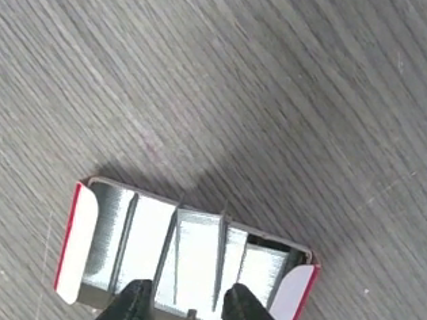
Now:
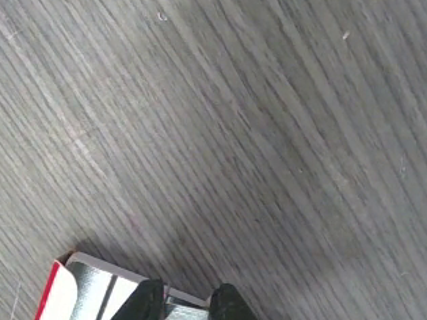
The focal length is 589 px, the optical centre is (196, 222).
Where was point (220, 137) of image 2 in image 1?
[221, 50]
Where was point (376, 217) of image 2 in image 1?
[380, 117]
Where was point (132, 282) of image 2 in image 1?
[150, 201]
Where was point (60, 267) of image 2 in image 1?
[82, 188]
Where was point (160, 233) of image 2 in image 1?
[174, 152]
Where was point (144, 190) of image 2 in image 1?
[155, 110]
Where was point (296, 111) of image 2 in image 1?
[290, 17]
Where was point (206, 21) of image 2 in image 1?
out of view
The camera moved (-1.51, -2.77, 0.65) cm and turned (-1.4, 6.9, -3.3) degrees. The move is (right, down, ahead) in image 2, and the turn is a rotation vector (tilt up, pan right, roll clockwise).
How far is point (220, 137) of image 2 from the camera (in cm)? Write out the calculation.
In image 1: (221, 50)
Lens distortion: small
Without the rotation = (221, 50) rotated by (1.4, -6.9, 3.3) degrees = (160, 34)
Parallax in y = 34 − 137 = -103 px
Pixels from centre = 34 − 222 = -188 px
Depth = (focal length × move down − pixels from centre × move ahead) / parallax = (589 × (-2.77) − (-188) × 0.65) / (-103) = (-1631.53 − (-122.2)) / (-103) = -1509.33 / (-103) = 14.7 cm
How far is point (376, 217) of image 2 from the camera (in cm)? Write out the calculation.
In image 1: (380, 117)
Lens distortion: small
Without the rotation = (380, 117) rotated by (1.4, -6.9, 3.3) degrees = (311, 114)
Parallax in y = 114 − 217 = -103 px
Pixels from centre = 114 − 222 = -108 px
Depth = (focal length × move down − pixels from centre × move ahead) / parallax = (589 × (-2.77) − (-108) × 0.65) / (-103) = (-1631.53 − (-70.2)) / (-103) = -1561.33 / (-103) = 15.2 cm
